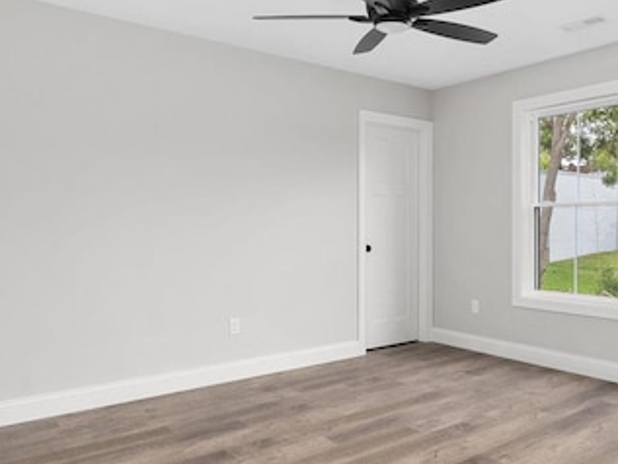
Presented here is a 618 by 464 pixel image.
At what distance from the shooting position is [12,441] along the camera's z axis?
362 centimetres

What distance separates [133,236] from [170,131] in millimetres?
801

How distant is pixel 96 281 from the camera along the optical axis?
13.8 ft

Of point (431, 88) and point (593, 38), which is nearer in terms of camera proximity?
point (593, 38)

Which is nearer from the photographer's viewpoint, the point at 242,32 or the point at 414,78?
the point at 242,32

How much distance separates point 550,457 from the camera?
111 inches

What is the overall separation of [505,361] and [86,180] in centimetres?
354

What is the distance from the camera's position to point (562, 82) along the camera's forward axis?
4.47m

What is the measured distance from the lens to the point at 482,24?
3.84 metres

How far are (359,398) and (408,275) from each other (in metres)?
2.05

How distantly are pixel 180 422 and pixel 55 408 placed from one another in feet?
2.73

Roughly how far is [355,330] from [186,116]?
2.35 m

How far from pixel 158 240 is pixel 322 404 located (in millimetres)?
1650

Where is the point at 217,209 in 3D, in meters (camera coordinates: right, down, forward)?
(-0.66, -0.17, 4.64)

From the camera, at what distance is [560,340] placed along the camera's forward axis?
450cm

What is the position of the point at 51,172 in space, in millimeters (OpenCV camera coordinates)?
(-1585, -382, 4056)

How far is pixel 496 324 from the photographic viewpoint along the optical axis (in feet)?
16.8

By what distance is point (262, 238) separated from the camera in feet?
15.9

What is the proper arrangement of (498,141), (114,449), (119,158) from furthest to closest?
(498,141) → (119,158) → (114,449)

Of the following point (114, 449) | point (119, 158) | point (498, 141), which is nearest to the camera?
point (114, 449)

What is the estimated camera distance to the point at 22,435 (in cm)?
371

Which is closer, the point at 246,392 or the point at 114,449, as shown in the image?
the point at 114,449

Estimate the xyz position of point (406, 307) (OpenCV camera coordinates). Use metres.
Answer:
(1.02, 0.77, 5.83)
